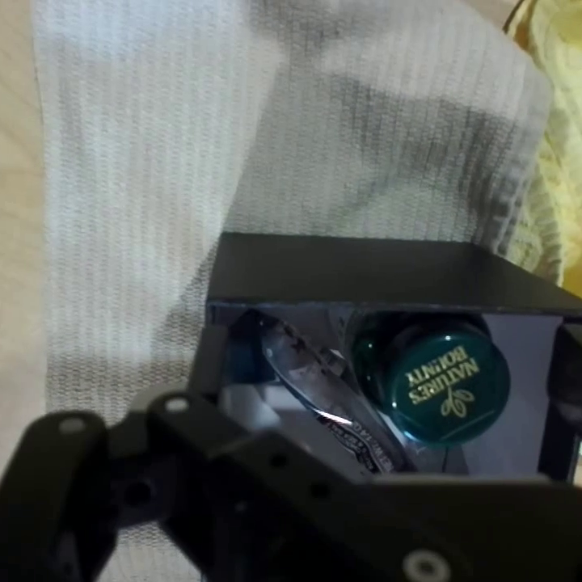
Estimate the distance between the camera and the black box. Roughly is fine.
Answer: 20 centimetres
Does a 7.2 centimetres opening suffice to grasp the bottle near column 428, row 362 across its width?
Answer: yes
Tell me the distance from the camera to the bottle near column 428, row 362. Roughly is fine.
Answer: 18 centimetres
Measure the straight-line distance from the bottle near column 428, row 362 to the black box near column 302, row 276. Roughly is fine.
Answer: 5 centimetres
